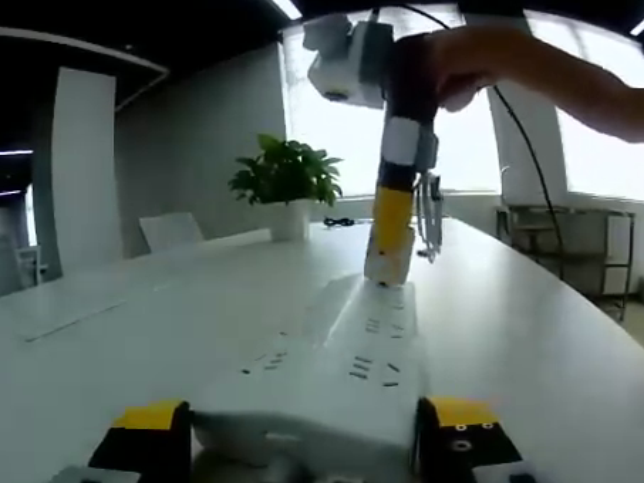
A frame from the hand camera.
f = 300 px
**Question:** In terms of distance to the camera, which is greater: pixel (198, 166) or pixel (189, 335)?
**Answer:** Pixel (198, 166).

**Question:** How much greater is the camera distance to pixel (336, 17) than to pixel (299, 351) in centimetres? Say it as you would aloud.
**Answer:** Seven centimetres.

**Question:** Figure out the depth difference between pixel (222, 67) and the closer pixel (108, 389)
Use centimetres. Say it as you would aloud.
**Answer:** Two hundred forty-four centimetres.

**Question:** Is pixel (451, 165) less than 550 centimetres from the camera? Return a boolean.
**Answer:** True

